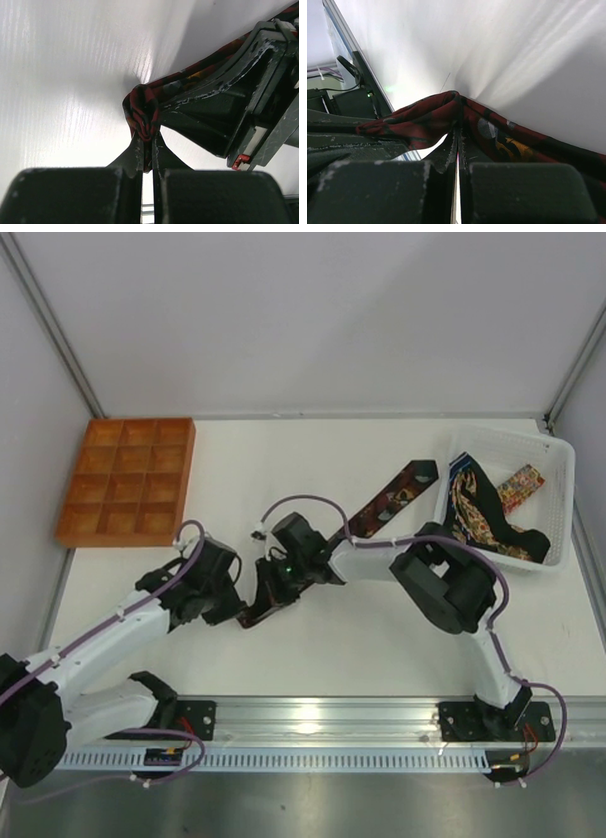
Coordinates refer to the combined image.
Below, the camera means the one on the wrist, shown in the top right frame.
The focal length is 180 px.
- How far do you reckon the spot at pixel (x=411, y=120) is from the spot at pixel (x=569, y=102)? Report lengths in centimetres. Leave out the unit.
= 11.7
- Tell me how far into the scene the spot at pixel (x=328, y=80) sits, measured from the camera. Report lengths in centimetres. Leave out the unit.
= 51.3
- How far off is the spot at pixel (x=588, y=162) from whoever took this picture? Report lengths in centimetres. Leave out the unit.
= 8.9
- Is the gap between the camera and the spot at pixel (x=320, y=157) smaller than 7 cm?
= no
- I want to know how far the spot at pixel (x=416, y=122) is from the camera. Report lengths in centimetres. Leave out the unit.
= 14.4
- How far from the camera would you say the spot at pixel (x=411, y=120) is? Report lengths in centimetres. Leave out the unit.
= 14.9
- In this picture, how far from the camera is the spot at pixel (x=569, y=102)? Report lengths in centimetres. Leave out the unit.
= 9.3
